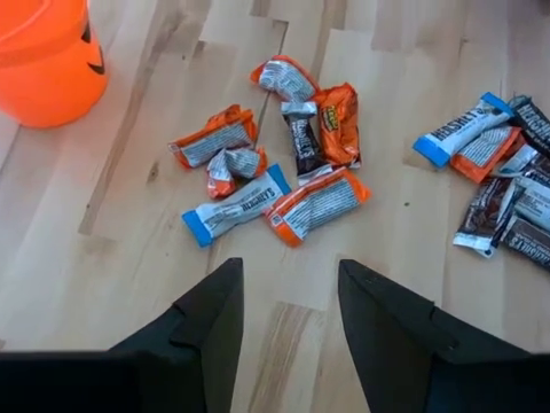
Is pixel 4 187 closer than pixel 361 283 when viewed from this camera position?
No

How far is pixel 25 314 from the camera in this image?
0.938ft

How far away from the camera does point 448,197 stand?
0.33 metres

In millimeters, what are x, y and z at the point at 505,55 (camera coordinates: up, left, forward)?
(150, -229, 377)

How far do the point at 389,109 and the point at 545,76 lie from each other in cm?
16.0

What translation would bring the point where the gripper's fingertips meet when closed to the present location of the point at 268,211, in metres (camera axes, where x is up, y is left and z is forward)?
(0.016, 0.011, 0.199)

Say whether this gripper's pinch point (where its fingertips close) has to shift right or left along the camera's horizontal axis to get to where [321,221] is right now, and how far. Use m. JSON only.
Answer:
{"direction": "right", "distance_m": 0.033}

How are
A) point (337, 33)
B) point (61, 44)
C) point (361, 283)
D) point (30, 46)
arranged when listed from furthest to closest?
point (337, 33)
point (61, 44)
point (30, 46)
point (361, 283)

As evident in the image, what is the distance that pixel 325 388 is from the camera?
10.72 inches

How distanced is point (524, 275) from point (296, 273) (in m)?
0.18

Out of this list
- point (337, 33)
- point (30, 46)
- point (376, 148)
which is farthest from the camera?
point (337, 33)

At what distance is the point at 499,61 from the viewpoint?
37.5cm

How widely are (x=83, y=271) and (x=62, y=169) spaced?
0.327ft

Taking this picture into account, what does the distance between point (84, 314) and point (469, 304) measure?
304 millimetres

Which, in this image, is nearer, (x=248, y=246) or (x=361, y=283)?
(x=361, y=283)

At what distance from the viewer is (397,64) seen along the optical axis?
1.223 feet

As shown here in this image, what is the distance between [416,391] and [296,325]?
0.23 m

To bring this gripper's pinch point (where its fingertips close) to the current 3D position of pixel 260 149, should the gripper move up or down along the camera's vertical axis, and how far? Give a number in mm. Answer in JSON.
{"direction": "up", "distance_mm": 69}

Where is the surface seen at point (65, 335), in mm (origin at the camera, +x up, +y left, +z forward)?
(-101, 164, 281)

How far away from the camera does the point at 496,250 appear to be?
309 millimetres

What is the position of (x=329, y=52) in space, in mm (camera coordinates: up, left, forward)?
(155, -54, 377)

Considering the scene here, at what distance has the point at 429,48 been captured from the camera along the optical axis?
0.38 m

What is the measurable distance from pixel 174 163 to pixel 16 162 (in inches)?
5.86

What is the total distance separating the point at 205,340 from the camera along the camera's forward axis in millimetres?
61

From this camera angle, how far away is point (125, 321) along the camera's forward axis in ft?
0.94

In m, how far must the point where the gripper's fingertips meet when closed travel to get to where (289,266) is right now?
0.20

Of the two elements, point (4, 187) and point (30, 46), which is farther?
point (4, 187)
